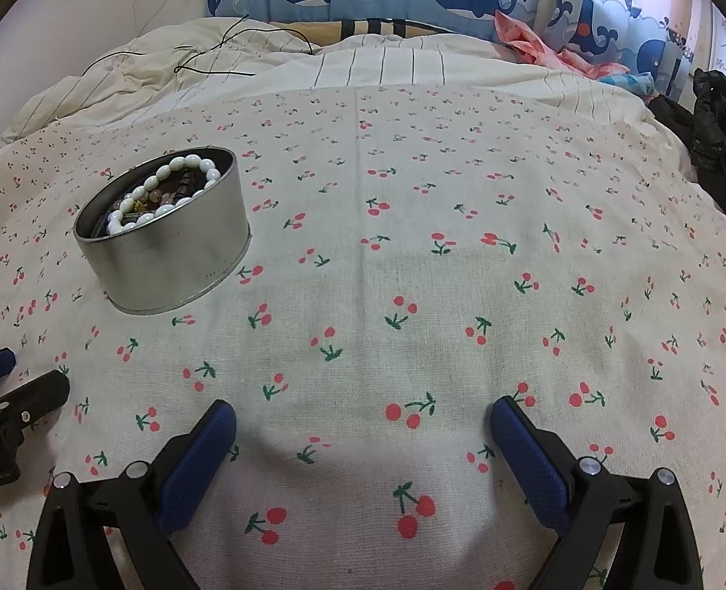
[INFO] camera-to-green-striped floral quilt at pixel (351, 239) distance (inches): no green-striped floral quilt in this image
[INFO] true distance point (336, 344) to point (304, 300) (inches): 1
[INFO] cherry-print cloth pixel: (413, 280)
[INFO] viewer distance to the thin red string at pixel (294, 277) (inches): no thin red string in this image
